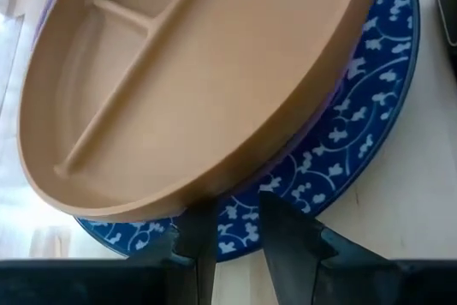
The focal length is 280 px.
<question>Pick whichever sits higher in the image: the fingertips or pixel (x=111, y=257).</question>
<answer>the fingertips</answer>
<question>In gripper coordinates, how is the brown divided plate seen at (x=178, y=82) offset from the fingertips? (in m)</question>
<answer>0.027 metres to the left, then 0.042 metres up, then 0.034 metres forward</answer>
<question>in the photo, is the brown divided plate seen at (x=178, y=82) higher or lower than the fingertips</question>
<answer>higher</answer>
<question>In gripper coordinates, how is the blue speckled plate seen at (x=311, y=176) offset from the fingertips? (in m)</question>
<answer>0.028 metres to the right, then 0.010 metres up, then 0.003 metres forward</answer>
